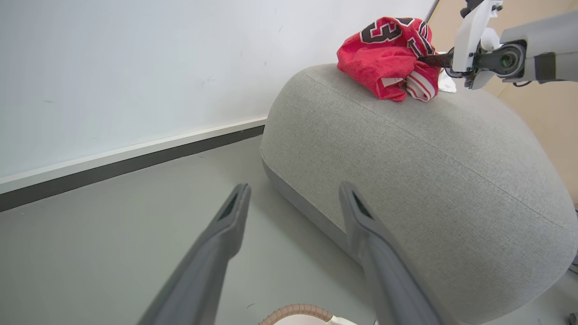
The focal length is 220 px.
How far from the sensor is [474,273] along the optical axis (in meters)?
0.307

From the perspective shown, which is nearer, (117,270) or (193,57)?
(117,270)

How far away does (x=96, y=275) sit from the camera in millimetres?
350

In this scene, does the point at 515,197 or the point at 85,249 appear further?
the point at 85,249

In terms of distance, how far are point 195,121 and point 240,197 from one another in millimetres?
558

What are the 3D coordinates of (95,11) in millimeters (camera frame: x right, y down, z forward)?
(-303, -254, 318)

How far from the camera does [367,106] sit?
36.9cm

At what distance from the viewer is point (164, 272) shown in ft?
1.270

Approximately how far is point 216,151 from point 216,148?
14 millimetres

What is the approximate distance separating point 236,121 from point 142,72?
30.3cm

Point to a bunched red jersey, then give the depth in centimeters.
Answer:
(384,59), 34.5 centimeters

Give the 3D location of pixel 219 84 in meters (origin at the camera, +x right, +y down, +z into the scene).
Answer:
(-0.183, -0.233, 0.567)

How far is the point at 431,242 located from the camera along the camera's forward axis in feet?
1.086

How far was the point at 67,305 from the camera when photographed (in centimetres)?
30.8

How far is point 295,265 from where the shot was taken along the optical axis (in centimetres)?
47.4

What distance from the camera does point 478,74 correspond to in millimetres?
311

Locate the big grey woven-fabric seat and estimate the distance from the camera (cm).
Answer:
(429,158), 32.2 cm

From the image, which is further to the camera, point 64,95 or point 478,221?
point 64,95

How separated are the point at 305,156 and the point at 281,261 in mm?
231
